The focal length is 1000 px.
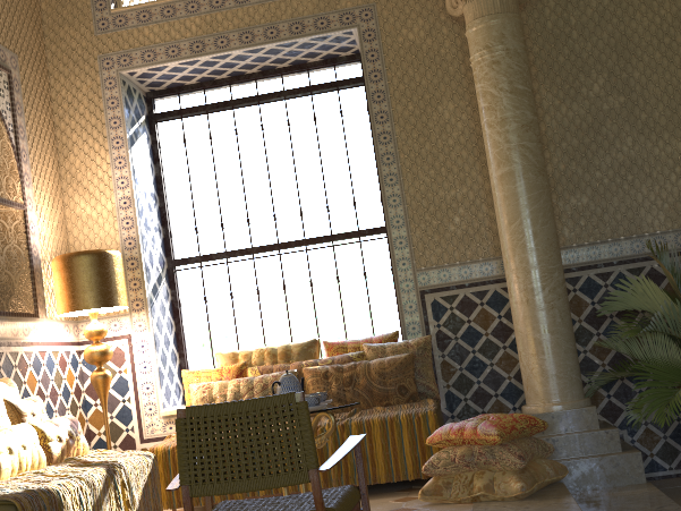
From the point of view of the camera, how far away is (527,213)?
995 centimetres

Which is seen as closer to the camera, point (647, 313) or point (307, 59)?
point (647, 313)

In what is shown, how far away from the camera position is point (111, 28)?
38.3ft

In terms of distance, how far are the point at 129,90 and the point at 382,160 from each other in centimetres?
321

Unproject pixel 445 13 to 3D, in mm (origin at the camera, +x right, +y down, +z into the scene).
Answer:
(1168, -2692, 11176)

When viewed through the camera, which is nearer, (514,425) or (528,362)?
(514,425)

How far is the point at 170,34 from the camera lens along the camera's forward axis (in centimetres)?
1157

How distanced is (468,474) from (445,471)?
0.63ft

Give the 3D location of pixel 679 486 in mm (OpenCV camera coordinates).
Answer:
(3317, 2265, 9887)

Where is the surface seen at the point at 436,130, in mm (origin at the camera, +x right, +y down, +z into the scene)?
(1058, -1372, 11076)

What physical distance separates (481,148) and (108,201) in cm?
427

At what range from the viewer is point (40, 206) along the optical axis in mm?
10896

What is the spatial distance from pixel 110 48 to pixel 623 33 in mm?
5784

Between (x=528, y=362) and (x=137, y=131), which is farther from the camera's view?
(x=137, y=131)

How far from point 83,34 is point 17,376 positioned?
4.27 meters

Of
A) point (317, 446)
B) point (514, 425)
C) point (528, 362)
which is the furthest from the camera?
point (528, 362)

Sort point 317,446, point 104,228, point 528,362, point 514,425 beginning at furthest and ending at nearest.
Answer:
point 104,228
point 528,362
point 514,425
point 317,446

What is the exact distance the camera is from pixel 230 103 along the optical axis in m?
12.4

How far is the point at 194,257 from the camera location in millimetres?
12291

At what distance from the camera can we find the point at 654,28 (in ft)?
35.7

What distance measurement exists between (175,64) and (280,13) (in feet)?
4.46

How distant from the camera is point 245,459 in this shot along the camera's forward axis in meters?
4.60

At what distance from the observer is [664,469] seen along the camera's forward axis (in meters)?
10.5
